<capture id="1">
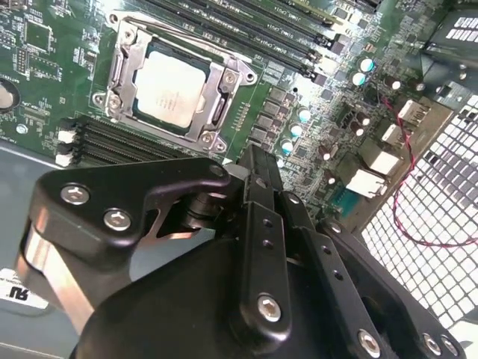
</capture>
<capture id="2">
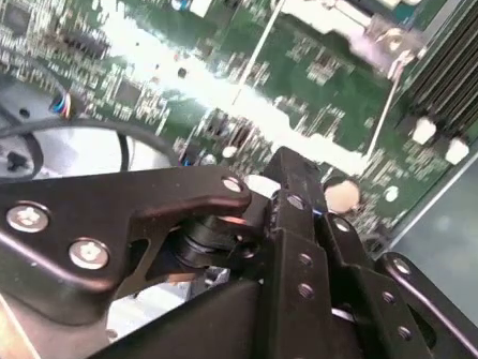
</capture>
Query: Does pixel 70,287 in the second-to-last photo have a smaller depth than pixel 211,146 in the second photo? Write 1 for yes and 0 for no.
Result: 1
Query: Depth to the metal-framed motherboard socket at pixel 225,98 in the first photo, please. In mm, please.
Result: 207
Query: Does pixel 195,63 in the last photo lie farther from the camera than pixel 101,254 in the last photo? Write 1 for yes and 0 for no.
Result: 1
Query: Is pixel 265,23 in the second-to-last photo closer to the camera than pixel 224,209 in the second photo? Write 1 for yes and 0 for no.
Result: 0
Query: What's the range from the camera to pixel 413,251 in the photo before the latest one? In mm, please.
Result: 169
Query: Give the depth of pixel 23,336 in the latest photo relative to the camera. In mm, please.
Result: 63
